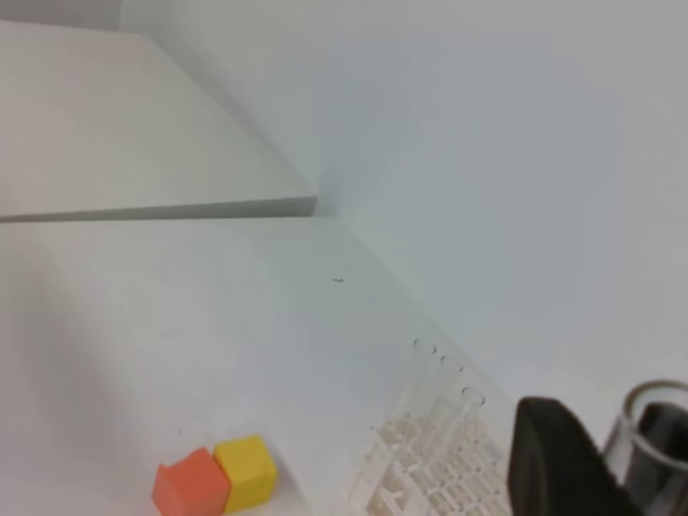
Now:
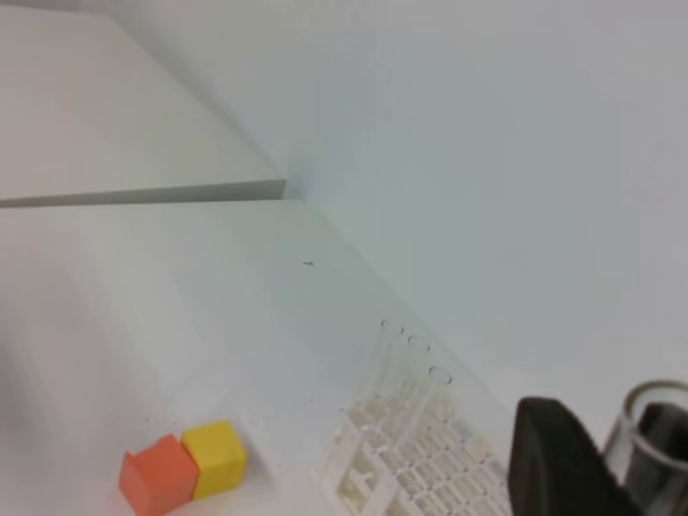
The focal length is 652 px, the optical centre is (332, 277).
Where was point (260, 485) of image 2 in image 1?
[290, 501]
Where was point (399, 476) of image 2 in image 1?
[429, 496]
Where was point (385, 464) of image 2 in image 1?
[415, 484]
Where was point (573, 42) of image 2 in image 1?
[609, 65]
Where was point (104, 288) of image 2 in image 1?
[140, 301]
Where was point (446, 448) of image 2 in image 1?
[477, 470]
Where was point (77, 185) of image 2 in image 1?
[115, 200]
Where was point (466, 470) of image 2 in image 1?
[497, 492]
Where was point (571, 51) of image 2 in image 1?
[607, 73]
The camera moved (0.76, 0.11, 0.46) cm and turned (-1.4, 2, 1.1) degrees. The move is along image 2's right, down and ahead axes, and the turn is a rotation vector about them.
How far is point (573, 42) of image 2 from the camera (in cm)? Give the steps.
Same point in image 1: (609, 65)
Lens distortion: small
Corrected for the turn = (609, 65) rotated by (1.4, -2, -1.1) degrees = (580, 45)
Parallax in x = 580 − 573 = 7 px, too small to triangulate
Depth by eye ≈ 55.2 cm
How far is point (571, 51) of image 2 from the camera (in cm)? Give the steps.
Same point in image 1: (607, 73)
Lens distortion: small
Corrected for the turn = (607, 73) rotated by (1.4, -2, -1.1) degrees = (579, 53)
Parallax in x = 579 − 571 = 8 px, too small to triangulate
Depth by eye ≈ 55.5 cm
